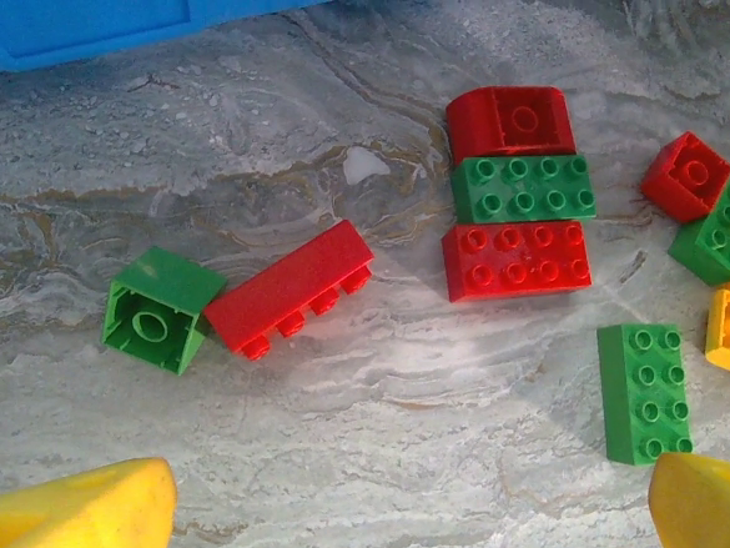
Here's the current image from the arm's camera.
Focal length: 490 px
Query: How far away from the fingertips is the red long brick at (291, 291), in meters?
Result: 0.105 m.
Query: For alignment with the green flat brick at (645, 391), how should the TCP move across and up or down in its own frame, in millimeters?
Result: Right by 108 mm, then down by 62 mm.
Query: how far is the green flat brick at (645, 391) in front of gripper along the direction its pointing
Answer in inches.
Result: 4.5 in.
